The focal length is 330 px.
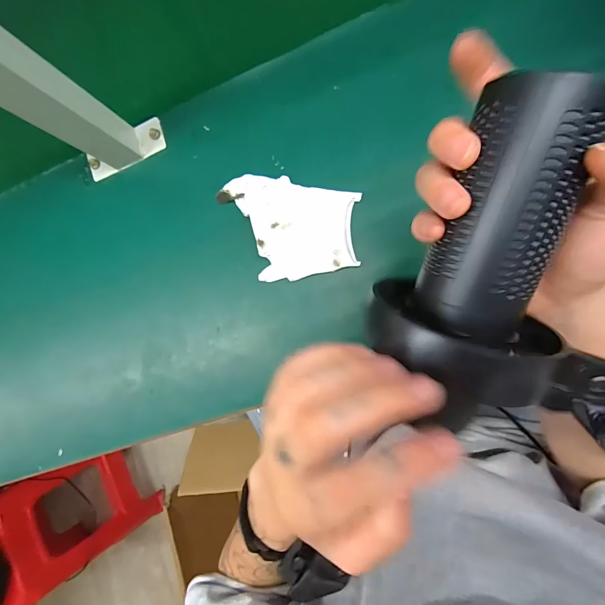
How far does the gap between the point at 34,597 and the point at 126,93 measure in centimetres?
117.3

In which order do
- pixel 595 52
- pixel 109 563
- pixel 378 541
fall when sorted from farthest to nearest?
1. pixel 109 563
2. pixel 595 52
3. pixel 378 541

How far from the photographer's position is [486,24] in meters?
0.33

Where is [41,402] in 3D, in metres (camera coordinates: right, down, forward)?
(-0.337, 0.129, 0.431)

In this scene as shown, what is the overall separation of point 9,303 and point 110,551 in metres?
1.16

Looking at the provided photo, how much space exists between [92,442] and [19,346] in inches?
6.55

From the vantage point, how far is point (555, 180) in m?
0.13

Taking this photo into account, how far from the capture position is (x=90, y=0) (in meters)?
0.59

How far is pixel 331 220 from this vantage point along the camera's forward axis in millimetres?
337

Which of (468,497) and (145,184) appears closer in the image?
(468,497)

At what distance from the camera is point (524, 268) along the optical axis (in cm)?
14.9

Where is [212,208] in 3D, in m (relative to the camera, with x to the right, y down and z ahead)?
(-0.099, -0.103, 0.369)

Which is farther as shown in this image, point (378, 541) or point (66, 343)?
point (66, 343)

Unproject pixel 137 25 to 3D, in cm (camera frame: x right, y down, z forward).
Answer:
(-32.4, -54.5, 65.7)

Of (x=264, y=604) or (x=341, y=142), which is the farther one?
(x=341, y=142)

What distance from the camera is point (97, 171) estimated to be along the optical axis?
39.5 centimetres

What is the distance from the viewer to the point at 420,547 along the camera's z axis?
25.6 cm

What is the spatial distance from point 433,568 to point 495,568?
4.2cm

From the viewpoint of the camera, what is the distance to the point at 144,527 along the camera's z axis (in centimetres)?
119.0

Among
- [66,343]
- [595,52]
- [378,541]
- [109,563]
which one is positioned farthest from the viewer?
[109,563]

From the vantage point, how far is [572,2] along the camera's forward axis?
311mm

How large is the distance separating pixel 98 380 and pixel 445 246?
42.1cm

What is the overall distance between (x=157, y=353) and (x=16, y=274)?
0.759ft
